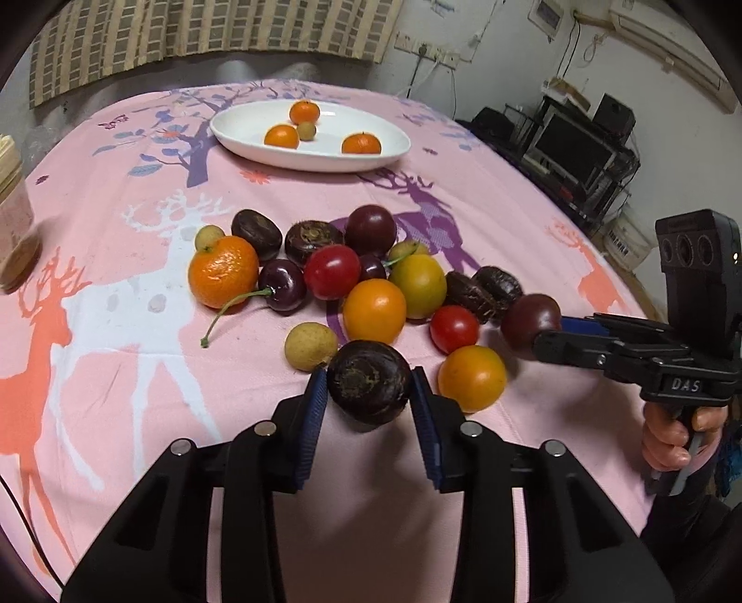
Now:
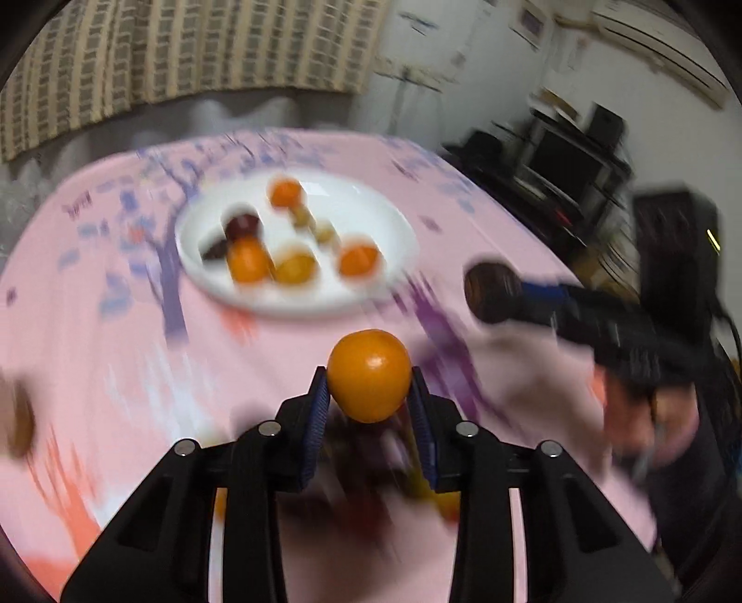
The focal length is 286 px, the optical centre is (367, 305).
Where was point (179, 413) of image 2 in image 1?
[186, 227]
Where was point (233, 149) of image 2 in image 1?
[259, 89]
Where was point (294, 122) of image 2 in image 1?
[315, 81]
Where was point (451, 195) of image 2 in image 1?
[452, 138]
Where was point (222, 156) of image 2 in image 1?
[249, 92]
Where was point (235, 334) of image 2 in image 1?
[250, 180]
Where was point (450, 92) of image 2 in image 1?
[466, 71]
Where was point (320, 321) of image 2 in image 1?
[323, 181]
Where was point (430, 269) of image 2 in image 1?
[427, 176]
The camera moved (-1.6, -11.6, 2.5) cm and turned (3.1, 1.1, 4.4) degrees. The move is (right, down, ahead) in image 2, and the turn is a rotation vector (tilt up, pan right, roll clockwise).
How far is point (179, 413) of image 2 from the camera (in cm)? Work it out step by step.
Match in image 1: (186, 227)
Lens distortion: too large to triangulate
Estimated depth ≈ 15.4 cm
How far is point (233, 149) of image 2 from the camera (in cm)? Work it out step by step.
Match in image 1: (259, 89)
Lens distortion: too large to triangulate
Estimated depth ≈ 42.8 cm
